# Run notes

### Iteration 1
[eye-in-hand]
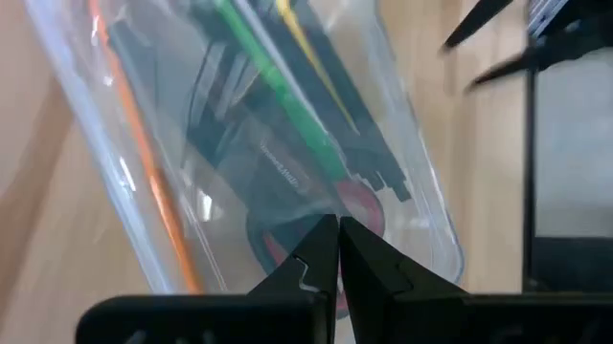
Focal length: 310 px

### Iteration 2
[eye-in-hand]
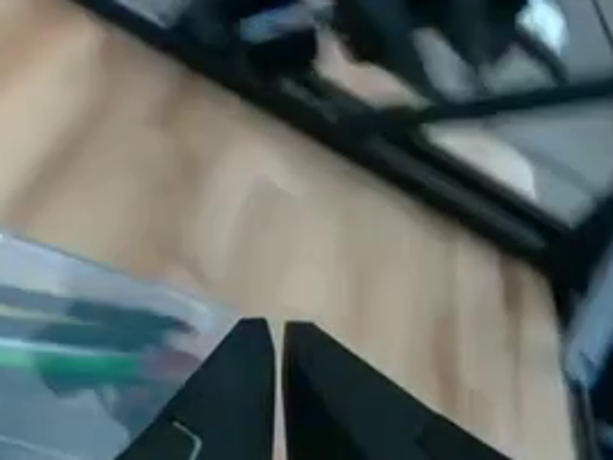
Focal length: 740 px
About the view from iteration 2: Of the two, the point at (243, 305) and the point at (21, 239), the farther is the point at (243, 305).
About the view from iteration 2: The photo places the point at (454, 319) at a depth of 22.6in.
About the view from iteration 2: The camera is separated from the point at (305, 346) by 3.8in.
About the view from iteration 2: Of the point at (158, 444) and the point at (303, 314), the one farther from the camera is the point at (303, 314).
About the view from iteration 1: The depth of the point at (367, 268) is 2.7in.
